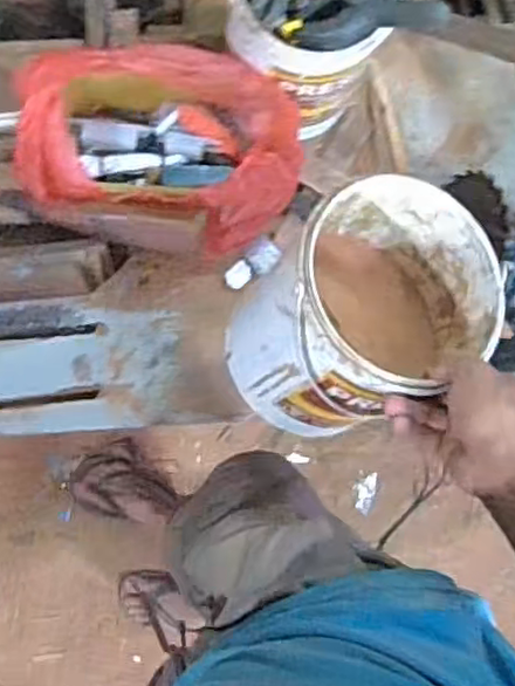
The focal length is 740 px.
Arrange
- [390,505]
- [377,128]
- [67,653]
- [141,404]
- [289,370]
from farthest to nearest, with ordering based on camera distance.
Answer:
1. [390,505]
2. [67,653]
3. [377,128]
4. [141,404]
5. [289,370]

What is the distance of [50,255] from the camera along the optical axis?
837 mm

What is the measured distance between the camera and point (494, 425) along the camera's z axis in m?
0.52

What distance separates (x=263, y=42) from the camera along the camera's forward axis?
2.819 feet

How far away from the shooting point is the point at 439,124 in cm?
106.6

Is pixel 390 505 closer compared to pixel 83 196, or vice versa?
pixel 83 196

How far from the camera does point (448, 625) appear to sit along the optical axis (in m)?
0.52

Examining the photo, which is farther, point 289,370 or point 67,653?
point 67,653

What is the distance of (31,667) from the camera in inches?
54.41

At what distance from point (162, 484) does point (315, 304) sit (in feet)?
3.00

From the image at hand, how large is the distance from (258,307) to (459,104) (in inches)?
21.96

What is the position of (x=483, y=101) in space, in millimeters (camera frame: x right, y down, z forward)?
(298, -315, 1077)

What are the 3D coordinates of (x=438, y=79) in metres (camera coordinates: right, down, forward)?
(0.239, -0.348, 1.085)

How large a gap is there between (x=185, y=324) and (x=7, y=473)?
653mm

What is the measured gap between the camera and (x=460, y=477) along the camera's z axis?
0.55m

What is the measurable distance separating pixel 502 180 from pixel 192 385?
0.49 metres

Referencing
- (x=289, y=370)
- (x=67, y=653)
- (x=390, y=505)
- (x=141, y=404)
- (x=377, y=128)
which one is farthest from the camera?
(x=390, y=505)

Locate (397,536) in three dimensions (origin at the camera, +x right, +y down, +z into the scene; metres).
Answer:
(0.295, 0.411, 1.566)

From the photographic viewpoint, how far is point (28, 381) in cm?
93.6

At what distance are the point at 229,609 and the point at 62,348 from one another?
432 mm

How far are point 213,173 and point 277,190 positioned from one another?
0.08m

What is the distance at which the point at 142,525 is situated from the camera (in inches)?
55.41

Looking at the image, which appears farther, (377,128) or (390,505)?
(390,505)
